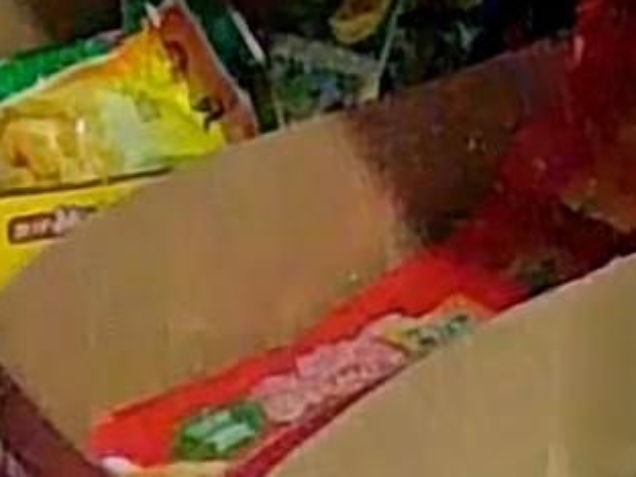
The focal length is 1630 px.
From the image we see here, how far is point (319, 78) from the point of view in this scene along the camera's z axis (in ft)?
1.765

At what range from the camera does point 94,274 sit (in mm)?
456

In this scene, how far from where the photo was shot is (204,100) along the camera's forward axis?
1.863 ft

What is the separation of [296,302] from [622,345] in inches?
4.75

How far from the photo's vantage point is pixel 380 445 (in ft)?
1.157

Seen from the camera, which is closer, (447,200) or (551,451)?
(551,451)

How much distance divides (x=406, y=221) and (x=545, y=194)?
41mm

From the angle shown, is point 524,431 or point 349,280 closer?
point 524,431

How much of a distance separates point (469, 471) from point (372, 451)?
0.028m

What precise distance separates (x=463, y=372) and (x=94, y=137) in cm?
23.6

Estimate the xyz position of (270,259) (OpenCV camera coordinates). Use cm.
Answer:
(-1.4, 0.6, 47.5)

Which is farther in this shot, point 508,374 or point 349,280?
point 349,280

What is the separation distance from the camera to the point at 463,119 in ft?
1.551

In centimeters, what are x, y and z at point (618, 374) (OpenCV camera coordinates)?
(7.0, 3.1, 38.8)

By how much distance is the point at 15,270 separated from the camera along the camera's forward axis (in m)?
0.439

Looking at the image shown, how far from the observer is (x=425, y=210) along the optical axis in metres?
0.483

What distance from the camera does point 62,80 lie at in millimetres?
541

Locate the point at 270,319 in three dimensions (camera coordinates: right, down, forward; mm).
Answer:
(-14, 24, 480)

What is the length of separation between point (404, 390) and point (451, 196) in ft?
0.463

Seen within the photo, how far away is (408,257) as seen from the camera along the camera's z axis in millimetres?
485

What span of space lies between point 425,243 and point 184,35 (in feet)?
0.411
